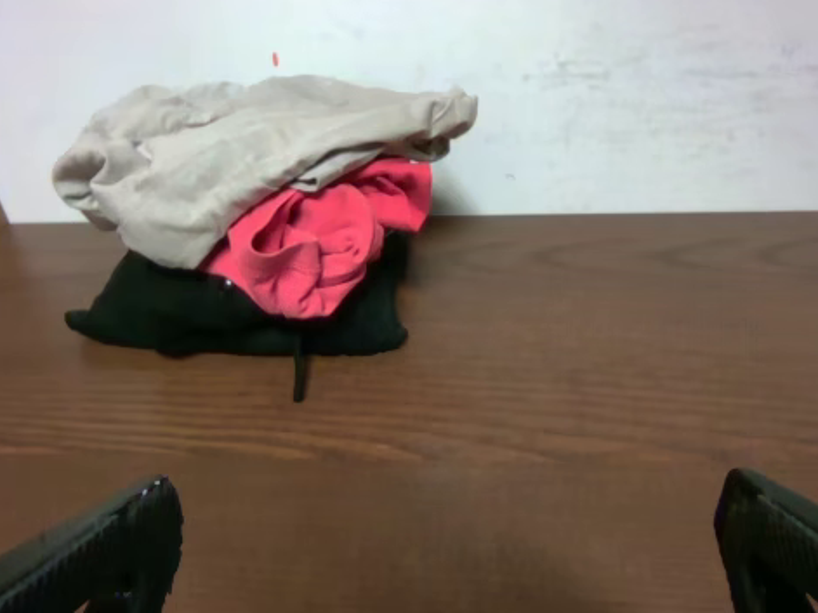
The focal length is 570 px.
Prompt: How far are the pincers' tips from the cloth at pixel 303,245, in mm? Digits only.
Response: 272

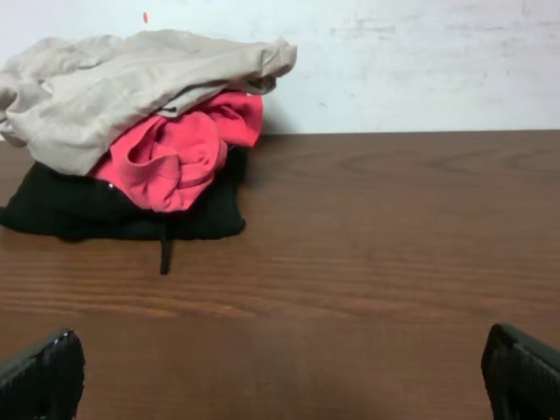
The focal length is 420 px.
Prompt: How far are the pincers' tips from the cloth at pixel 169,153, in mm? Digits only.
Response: 274

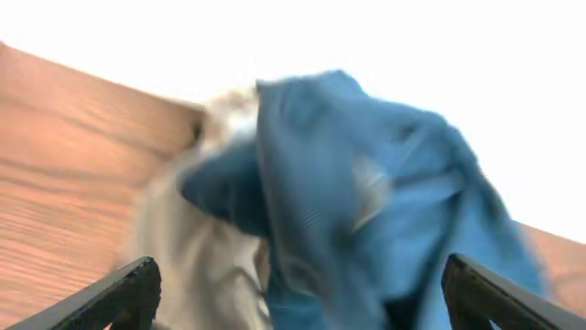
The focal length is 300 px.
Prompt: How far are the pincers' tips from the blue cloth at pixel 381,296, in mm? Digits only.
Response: 76

